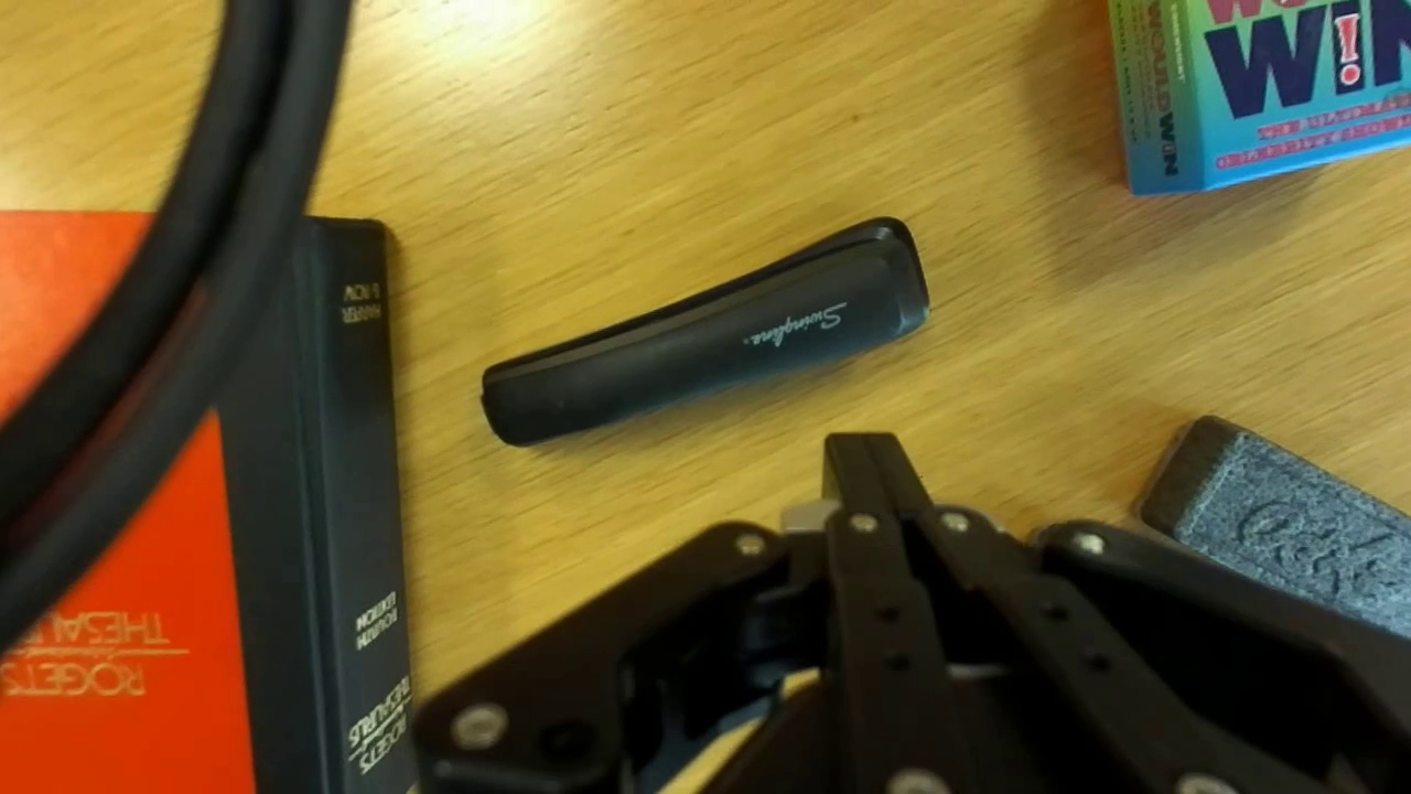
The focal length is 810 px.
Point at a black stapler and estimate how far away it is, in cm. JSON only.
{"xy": [707, 338], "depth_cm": 27.0}
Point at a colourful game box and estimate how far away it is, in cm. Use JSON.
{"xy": [1258, 100], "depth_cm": 25.6}
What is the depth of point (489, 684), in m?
0.092
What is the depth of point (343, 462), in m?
0.282
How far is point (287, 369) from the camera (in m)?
0.265
